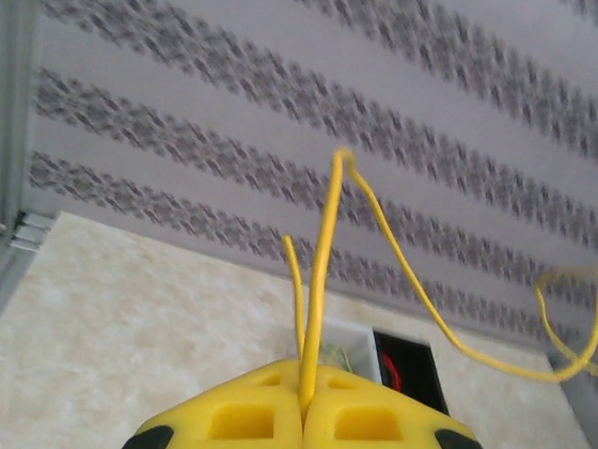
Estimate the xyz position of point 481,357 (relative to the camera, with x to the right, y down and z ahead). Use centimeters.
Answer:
(37.8, 27.6, 86.2)

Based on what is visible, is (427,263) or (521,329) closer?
(427,263)

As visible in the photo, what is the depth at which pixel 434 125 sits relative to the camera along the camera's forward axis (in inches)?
23.17

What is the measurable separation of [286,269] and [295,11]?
17.57 inches

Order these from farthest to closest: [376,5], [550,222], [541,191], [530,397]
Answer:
[530,397]
[550,222]
[541,191]
[376,5]

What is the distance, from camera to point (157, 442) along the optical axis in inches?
2.39

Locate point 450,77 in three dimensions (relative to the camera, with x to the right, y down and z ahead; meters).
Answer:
(0.195, -0.190, 0.542)

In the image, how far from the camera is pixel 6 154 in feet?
1.845

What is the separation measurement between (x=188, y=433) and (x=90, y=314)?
0.587 m

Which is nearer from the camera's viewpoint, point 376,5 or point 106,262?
point 376,5

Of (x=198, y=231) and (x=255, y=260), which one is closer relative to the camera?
(x=198, y=231)

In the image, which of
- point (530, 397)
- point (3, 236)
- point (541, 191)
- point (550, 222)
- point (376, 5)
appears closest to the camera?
point (376, 5)

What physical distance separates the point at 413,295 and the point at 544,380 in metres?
0.400

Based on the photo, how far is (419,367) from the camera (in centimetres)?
72.5

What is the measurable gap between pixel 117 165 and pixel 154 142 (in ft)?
0.233

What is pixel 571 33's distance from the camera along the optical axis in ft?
1.670

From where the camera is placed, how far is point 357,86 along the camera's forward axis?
1.788ft

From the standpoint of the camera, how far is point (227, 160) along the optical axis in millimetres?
616

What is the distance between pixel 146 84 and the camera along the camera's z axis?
1.744ft

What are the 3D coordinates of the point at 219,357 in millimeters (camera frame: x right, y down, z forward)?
(-118, 197, 621)

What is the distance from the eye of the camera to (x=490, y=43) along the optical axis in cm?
51.3

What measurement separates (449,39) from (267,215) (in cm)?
36.3

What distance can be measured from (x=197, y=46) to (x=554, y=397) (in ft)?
3.312
